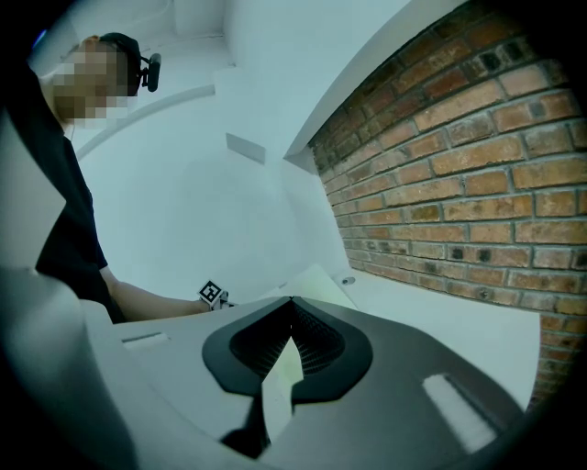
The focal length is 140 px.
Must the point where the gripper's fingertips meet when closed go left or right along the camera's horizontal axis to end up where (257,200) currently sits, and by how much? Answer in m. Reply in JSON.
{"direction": "left", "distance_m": 0.187}

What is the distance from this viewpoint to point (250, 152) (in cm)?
65.7

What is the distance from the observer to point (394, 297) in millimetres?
398

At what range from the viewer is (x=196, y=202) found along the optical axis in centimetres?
62.5

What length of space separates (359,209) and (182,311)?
703mm

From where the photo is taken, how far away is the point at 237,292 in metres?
0.673

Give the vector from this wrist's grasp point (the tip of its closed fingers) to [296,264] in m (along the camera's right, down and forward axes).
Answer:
(0.020, 0.130, 0.630)

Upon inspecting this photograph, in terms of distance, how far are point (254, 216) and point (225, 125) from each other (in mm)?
485

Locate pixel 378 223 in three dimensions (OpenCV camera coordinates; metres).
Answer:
(0.312, -0.028, 0.467)

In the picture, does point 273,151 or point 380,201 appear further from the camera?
point 273,151

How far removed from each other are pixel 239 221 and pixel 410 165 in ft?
2.378

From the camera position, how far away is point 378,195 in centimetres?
42.5

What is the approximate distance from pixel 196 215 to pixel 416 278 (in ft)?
3.266

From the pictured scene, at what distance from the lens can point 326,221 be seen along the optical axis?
693 millimetres

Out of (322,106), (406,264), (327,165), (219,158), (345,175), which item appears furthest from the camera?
(219,158)

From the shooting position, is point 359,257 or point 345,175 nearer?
point 345,175

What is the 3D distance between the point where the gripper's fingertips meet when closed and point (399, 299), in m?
0.496

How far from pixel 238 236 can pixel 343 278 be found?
578mm

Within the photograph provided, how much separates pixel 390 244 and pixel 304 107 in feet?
1.792

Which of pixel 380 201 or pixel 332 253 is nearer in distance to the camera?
pixel 380 201

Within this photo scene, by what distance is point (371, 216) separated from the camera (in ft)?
1.581

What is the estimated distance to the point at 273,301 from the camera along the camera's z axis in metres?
0.096

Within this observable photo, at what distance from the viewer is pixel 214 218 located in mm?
649

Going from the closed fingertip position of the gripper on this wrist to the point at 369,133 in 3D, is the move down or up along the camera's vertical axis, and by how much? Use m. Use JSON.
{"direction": "up", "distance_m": 0.363}

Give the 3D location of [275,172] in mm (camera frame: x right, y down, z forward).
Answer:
(-91, -286, 635)

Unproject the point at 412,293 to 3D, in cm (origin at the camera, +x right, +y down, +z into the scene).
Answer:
(41.0, 21.6, 37.1)

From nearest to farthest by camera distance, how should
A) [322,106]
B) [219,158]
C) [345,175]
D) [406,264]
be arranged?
[322,106] < [406,264] < [345,175] < [219,158]
